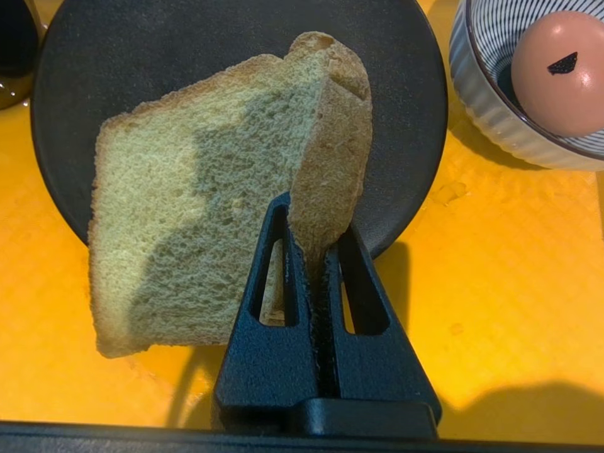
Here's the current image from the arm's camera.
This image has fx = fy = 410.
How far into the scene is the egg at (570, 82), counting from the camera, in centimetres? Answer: 18.6 cm
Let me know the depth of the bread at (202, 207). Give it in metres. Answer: 0.141 m
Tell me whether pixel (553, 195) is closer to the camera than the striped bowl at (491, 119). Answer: No
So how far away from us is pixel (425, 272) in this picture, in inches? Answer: 8.4 in
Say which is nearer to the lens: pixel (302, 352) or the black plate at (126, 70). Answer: Pixel (302, 352)
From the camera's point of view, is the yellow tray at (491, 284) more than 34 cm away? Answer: No
